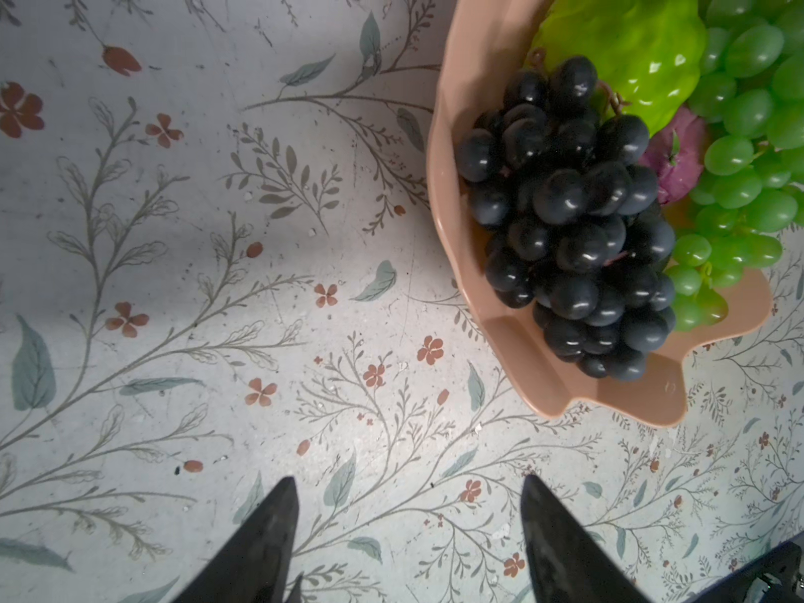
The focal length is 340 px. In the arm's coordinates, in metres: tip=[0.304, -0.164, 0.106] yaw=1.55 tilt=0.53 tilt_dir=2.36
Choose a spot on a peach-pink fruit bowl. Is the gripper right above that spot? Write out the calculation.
Peach-pink fruit bowl: pixel (492, 28)
Where the gripper would land: (337, 388)
Gap right in the image ≈ 0.065 m
Gap up in the image ≈ 0.159 m
Image right, in the arm's axes = (cos(yaw), sin(yaw)) = (cos(1.55), sin(1.55)) = (0.021, 1.000)
Image up, in the arm's axes = (-sin(yaw), cos(yaw)) = (-1.000, 0.021)
Move = gap right × image right + gap up × image up = 0.065 × (0.021, 1.000) + 0.159 × (-1.000, 0.021) = (-0.158, 0.068) m
New position = tip + move = (0.304, -0.164) + (-0.158, 0.068) = (0.146, -0.096) m
Distance to move = √((-0.158)² + 0.068²) = 0.172 m
Lined up (within 0.02 m)? 0.172 ≥ 0.02, so no
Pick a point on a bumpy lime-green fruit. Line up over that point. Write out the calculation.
Bumpy lime-green fruit: pixel (643, 40)
Where the gripper would land: (337, 388)
Gap right in the image ≈ 0.110 m
Gap up in the image ≈ 0.144 m
Image right, in the arm's axes = (cos(yaw), sin(yaw)) = (cos(1.55), sin(1.55)) = (0.021, 1.000)
Image up, in the arm's axes = (-sin(yaw), cos(yaw)) = (-1.000, 0.021)
Move = gap right × image right + gap up × image up = 0.110 × (0.021, 1.000) + 0.144 × (-1.000, 0.021) = (-0.142, 0.113) m
New position = tip + move = (0.304, -0.164) + (-0.142, 0.113) = (0.162, -0.051) m
Distance to move = √((-0.142)² + 0.113²) = 0.181 m
Lined up before moving (within 0.02 m)? 0.181 ≥ 0.02, so no
